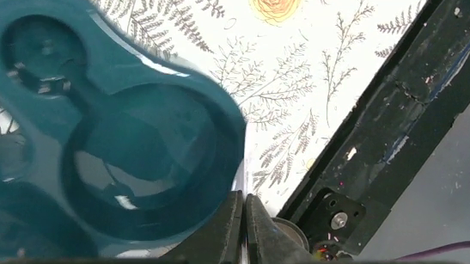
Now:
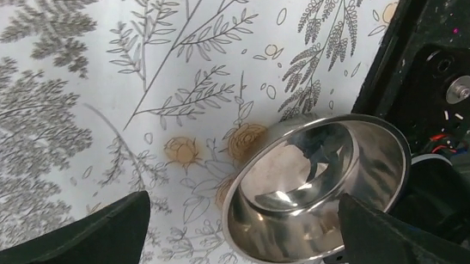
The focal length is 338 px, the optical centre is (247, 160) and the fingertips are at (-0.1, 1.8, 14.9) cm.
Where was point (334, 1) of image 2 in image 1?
[284, 148]
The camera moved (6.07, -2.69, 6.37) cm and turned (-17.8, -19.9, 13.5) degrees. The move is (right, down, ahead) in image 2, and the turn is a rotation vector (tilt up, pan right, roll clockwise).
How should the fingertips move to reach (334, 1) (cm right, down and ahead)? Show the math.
In image 1: (284, 148)
Lens distortion: small
Without the rotation = (284, 148) rotated by (17.8, 19.9, -13.5) degrees = (402, 5)
Parallax in x = 402 − 334 = 68 px
Pixels from centre = 402 − 247 = 155 px
Depth = (focal length × move right − pixels from centre × move ahead) / parallax = (338 × 6.07 − 155 × 6.37) / 68 = (2051.66 − 987.35) / 68 = 1064.31 / 68 = 15.7 cm
Right of the camera = (x − centre x) × depth / focal length = (334 − 247) × 15.7 / 338 = 4.0 cm
Down from the camera = (y − centre y) × depth / focal length = (1 − 160) × 15.7 / 338 = -7.4 cm
From the fingertips = (right, down, depth) − fingertips = (4.0, -7.4, 15.7) − (-0.1, 1.8, 14.9) = (4.1, -9.2, 0.8) cm
If I closed now, would that point be between the fingertips? no
